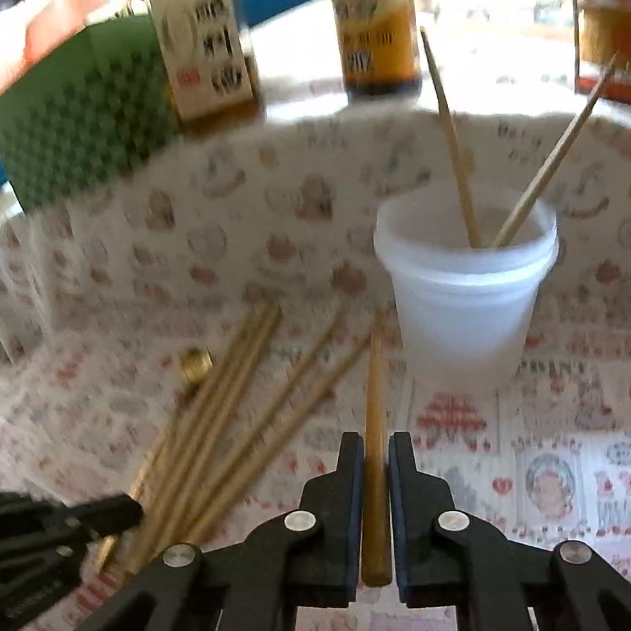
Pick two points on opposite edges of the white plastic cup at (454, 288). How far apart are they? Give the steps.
Physical span ≈ 7.6 cm
Edge pixels: (388, 274), (533, 306)
Apparent span = √((533 − 388)² + (306 − 274)²) = 148 px
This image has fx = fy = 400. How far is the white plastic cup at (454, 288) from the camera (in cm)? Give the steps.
Distance = focal length × physical span / apparent span = 400 × 7.6 / 148 = 20.5 cm
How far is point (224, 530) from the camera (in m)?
0.183
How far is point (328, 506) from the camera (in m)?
0.085
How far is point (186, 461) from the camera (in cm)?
21.5
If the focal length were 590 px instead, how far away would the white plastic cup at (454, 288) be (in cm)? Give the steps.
Distance = focal length × physical span / apparent span = 590 × 7.6 / 148 = 30.3 cm
